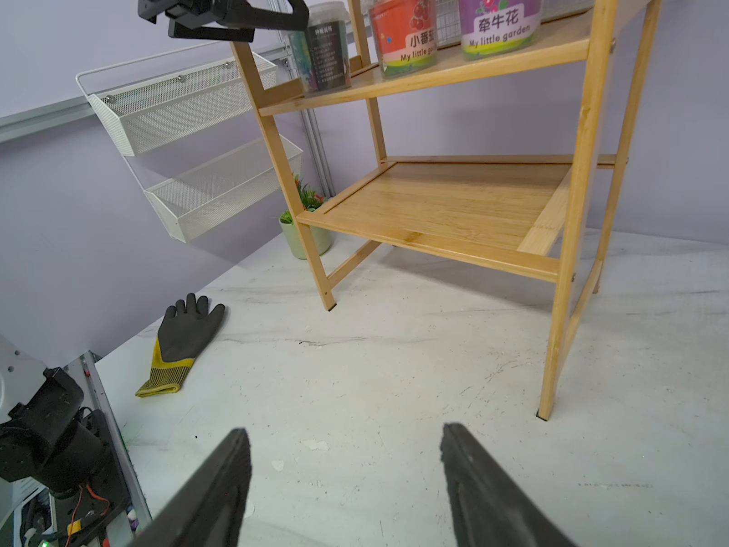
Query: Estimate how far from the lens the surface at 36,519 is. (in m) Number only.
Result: 0.363
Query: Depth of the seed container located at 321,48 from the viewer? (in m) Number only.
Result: 0.305
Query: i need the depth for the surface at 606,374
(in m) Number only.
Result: 0.365
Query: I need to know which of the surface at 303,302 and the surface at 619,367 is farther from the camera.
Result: surface at 303,302
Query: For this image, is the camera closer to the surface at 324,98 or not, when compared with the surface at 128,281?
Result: yes
